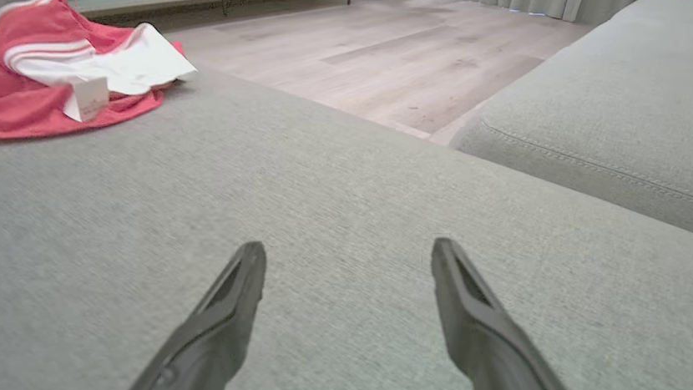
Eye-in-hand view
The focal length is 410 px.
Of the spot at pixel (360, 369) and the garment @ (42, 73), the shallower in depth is the spot at pixel (360, 369).
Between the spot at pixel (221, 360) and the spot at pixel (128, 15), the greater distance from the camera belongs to the spot at pixel (128, 15).
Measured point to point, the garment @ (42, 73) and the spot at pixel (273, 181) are 9.8 in apart.
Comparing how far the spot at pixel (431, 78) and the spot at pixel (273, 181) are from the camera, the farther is the spot at pixel (431, 78).
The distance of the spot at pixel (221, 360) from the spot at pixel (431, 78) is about 69.3 in.
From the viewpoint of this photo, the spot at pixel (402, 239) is 8.5 in away.
